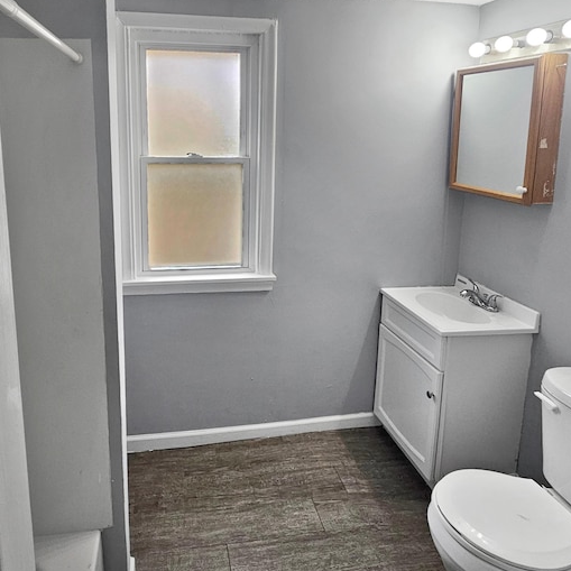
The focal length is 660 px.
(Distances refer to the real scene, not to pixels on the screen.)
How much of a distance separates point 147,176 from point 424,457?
1.76 m

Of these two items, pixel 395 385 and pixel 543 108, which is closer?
pixel 543 108

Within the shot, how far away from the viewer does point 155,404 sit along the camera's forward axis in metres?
3.18

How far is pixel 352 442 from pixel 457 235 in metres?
1.17

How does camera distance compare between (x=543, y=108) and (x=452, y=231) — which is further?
(x=452, y=231)

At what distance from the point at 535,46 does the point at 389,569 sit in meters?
2.09

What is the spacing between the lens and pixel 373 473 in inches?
118

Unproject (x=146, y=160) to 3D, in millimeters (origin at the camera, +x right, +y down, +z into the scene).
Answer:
(-626, -560, 2986)

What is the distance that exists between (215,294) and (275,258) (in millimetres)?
332

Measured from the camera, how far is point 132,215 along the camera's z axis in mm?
2985

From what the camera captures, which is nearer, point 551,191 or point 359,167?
point 551,191

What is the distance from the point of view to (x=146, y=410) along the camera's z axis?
3.18 metres

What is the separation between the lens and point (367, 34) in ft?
9.86

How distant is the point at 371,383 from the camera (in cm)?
342

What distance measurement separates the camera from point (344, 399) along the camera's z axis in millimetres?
3411

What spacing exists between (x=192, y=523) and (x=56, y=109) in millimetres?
1704

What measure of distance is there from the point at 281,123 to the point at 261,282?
0.73 m

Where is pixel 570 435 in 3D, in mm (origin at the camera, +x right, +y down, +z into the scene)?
(921, 486, 2091)

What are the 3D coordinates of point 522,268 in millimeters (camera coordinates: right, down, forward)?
(1011, -72, 2791)

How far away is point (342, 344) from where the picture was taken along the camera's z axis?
334 cm

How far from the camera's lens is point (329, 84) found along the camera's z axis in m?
3.01
